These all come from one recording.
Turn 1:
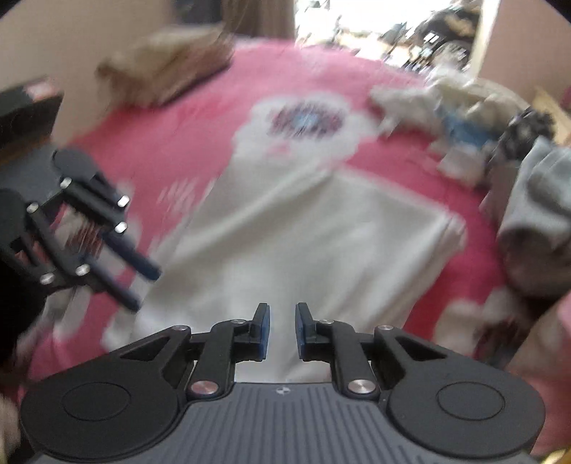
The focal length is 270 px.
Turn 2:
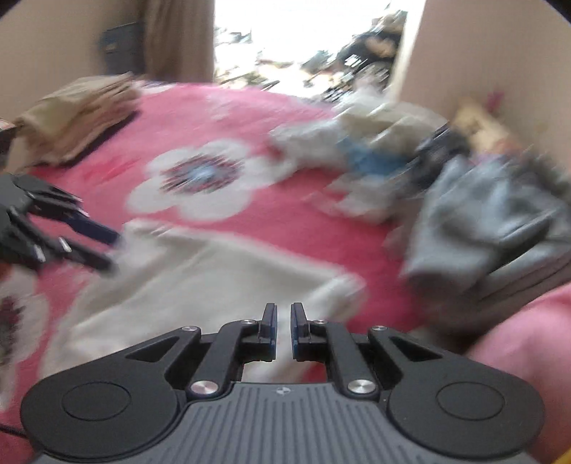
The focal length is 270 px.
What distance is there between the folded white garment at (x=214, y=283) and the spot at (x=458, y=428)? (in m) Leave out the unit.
0.261
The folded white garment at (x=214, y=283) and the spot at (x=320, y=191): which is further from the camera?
spot at (x=320, y=191)
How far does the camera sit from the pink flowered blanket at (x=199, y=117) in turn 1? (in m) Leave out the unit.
0.476
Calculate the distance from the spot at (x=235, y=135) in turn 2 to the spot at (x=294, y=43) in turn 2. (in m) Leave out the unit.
2.667
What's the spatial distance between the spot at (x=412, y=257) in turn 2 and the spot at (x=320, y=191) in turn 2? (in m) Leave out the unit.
0.222
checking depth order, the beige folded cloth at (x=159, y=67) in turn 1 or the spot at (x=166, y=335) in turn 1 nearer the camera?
spot at (x=166, y=335) in turn 1
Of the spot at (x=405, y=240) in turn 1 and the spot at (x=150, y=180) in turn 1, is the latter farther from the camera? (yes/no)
Yes
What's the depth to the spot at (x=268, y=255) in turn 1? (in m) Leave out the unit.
0.270
